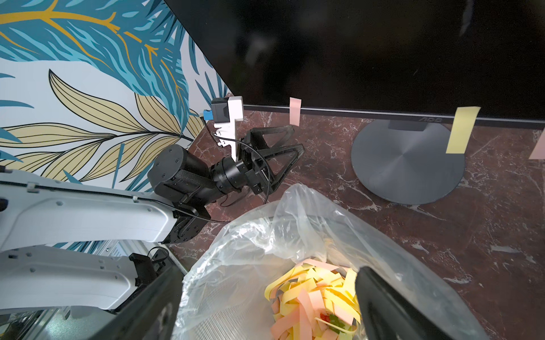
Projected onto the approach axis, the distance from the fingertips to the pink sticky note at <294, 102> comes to 11 in.
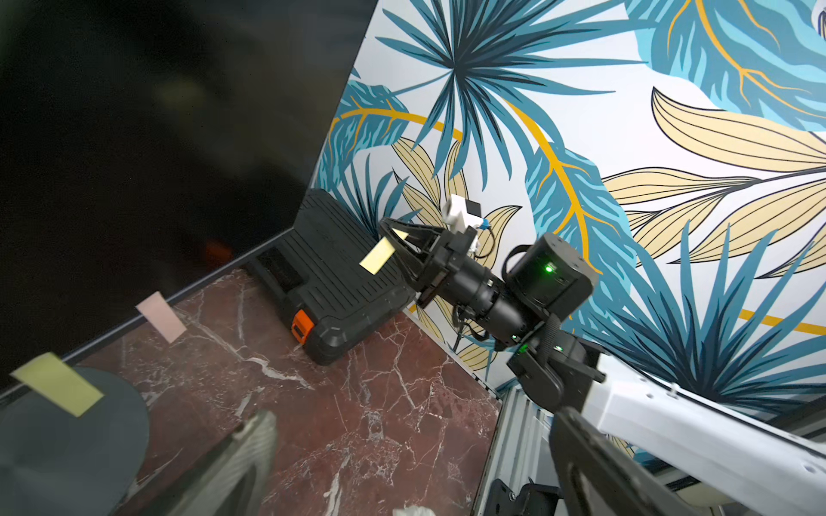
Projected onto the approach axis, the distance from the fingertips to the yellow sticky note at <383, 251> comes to 9 in.
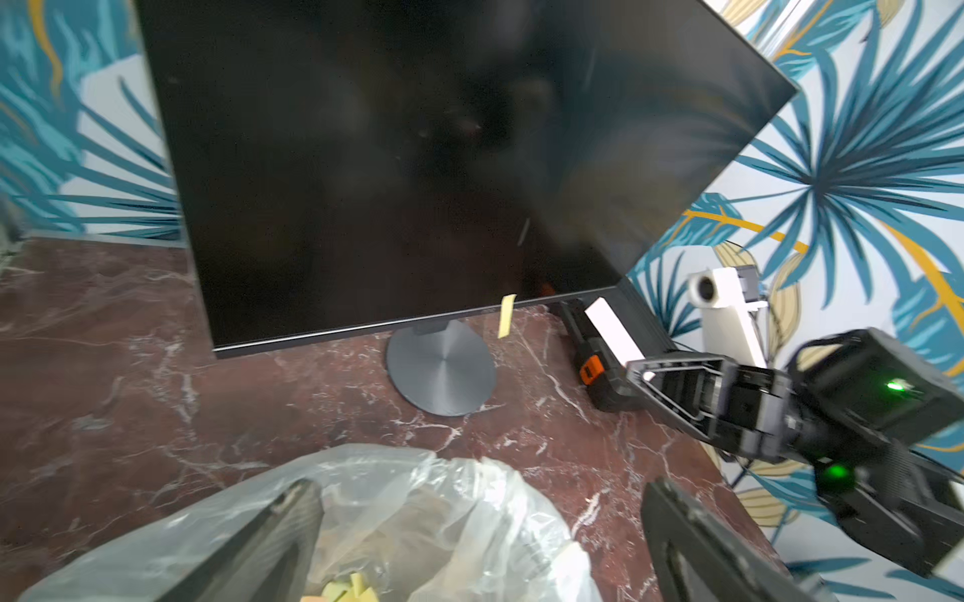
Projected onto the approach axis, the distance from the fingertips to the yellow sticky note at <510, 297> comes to 15 in.
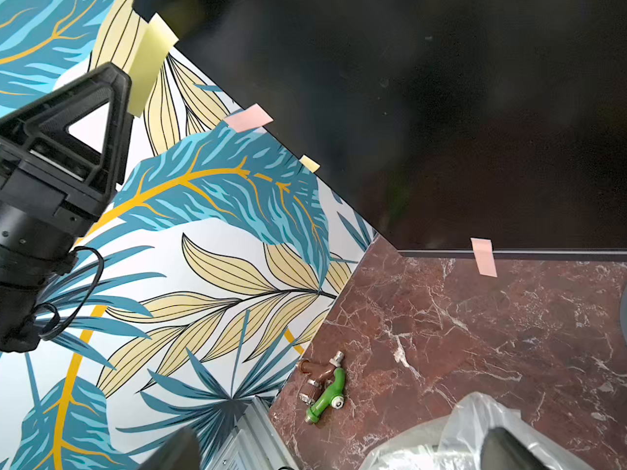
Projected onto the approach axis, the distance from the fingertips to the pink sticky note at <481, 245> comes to 10 in.
